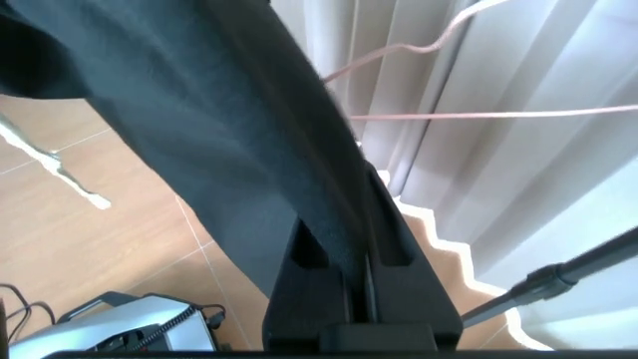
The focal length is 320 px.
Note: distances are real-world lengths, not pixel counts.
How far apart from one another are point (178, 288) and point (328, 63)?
98.8cm

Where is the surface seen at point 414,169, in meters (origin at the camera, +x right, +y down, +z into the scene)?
(0.353, -0.045, 1.162)

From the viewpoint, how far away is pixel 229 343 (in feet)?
3.432

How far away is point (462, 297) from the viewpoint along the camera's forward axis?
3.822 feet

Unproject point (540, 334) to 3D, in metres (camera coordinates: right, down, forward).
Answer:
(0.731, 0.499, 1.034)

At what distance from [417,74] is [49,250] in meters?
1.438

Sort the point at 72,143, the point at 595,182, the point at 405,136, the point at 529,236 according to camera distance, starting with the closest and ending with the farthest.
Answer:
the point at 595,182 → the point at 529,236 → the point at 405,136 → the point at 72,143

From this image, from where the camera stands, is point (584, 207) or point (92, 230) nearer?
point (584, 207)

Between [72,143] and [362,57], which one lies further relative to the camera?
[72,143]

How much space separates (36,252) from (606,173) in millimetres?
1739

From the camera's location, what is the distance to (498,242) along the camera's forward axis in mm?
1000

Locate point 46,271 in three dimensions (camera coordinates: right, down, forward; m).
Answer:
(-0.983, 0.328, 1.153)

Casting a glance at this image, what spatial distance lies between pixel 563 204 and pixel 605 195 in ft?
0.312

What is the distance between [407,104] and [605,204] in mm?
554

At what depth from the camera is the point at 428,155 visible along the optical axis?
105.8cm

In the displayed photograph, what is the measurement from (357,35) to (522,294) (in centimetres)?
85.0

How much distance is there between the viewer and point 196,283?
115.0cm

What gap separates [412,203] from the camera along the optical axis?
130.6 centimetres

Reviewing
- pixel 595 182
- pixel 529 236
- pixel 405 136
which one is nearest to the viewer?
pixel 595 182

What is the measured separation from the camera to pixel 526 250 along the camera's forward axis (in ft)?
2.982

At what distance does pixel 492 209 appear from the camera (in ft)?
3.113

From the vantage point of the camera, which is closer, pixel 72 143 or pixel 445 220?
pixel 445 220

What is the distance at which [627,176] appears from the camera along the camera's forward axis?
0.592 meters
